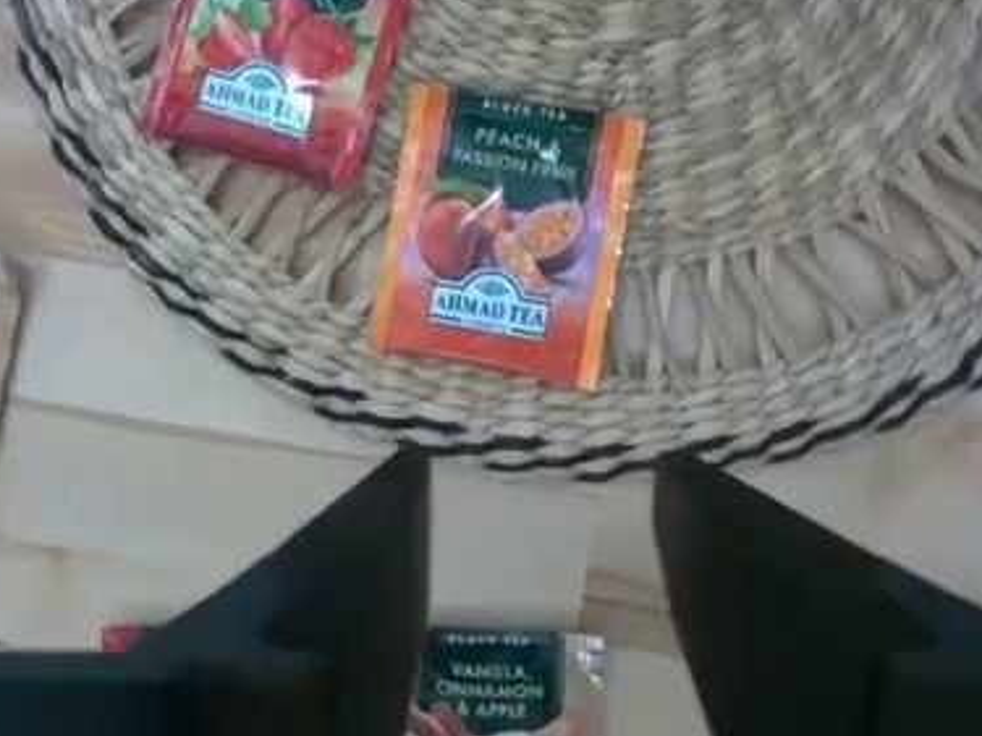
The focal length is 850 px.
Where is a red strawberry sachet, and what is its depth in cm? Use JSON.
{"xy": [289, 17], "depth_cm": 23.6}
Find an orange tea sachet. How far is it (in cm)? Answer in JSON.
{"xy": [517, 174], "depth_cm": 23.6}
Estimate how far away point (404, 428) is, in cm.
24.6
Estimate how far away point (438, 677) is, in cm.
24.8
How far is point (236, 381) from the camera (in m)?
0.252
